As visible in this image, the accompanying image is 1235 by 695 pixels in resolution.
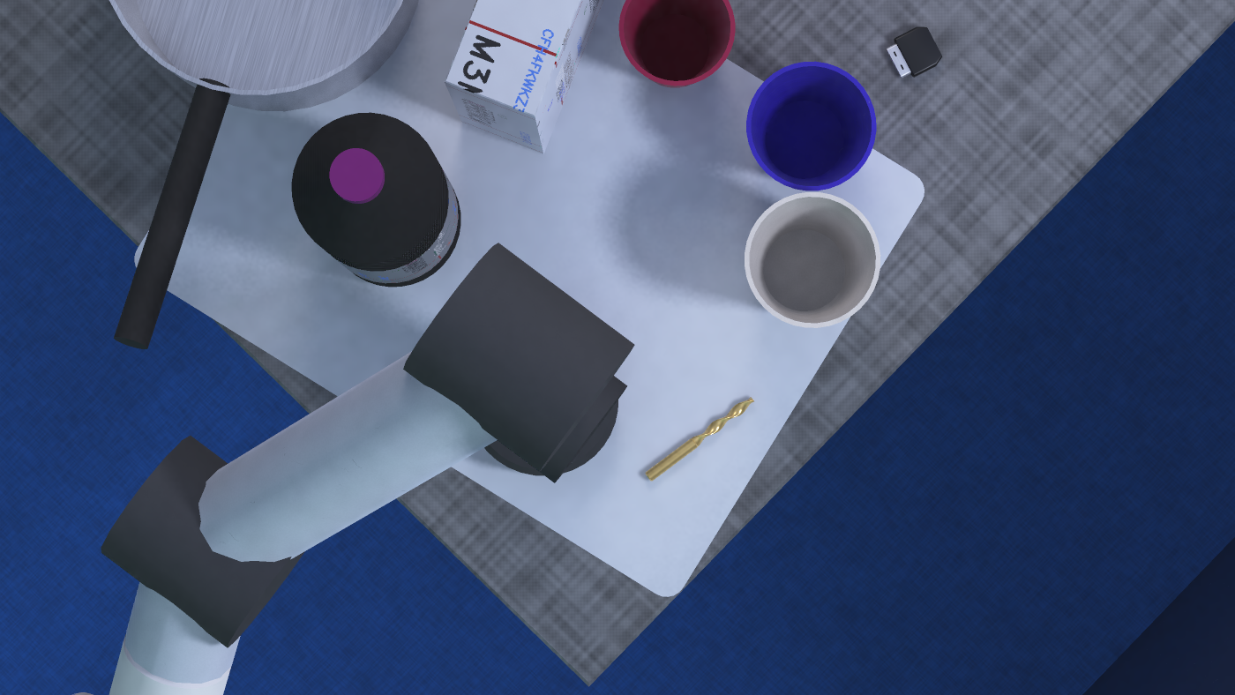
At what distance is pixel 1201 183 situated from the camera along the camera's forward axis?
2894mm

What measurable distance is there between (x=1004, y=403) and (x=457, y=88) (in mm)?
1003

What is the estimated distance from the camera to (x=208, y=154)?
2.09m

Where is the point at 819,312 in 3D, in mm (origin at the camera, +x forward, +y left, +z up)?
(2170, -130, 22)

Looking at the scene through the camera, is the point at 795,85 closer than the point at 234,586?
No

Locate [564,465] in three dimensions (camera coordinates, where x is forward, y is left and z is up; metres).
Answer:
(2.038, 0.032, -0.071)

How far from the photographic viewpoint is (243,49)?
2.21 metres

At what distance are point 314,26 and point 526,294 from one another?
69.1 centimetres

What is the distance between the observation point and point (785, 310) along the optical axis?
2.16 m

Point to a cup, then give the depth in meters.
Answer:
[811,126], 2.204 meters

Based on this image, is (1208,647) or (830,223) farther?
(1208,647)

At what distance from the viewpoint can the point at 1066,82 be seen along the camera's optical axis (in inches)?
86.98

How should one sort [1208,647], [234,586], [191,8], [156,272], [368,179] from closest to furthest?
[234,586] → [368,179] → [156,272] → [191,8] → [1208,647]

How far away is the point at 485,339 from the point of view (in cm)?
155.0

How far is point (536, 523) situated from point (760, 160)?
0.926 ft

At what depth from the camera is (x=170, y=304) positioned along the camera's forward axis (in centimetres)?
289.1

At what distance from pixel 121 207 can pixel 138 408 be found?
701 millimetres

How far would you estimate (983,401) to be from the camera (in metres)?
2.89
